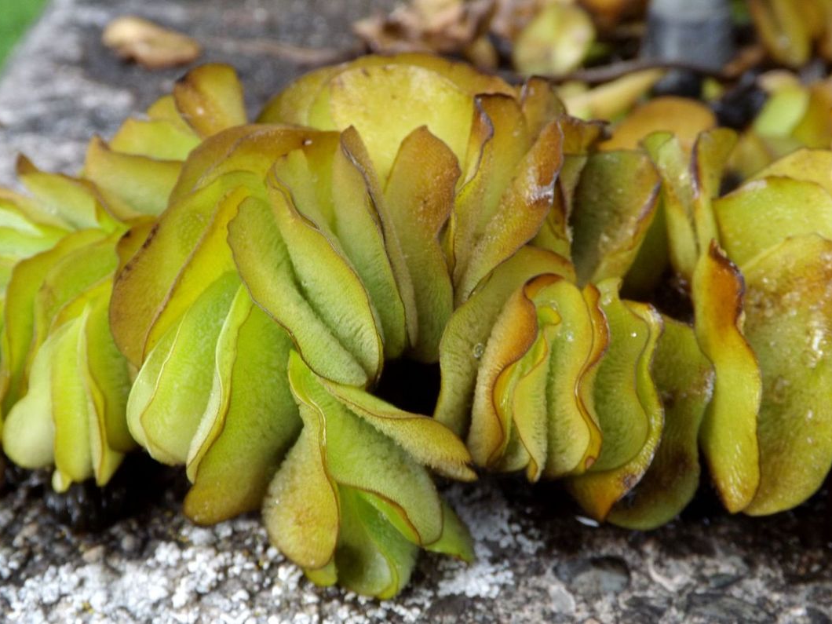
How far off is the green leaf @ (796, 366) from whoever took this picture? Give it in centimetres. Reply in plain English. It's about 12.5 cm away.
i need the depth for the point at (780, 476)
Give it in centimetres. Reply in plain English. Its depth is about 12.5 cm.
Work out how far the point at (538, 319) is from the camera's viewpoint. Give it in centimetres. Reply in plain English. The depth is 12.0 cm.
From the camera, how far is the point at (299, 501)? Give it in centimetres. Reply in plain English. Estimated at 12.2 cm.
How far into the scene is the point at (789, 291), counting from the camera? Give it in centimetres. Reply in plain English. The point at (789, 291) sits about 12.6 cm away.
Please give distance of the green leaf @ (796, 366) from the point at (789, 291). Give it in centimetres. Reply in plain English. About 0.7 cm apart.
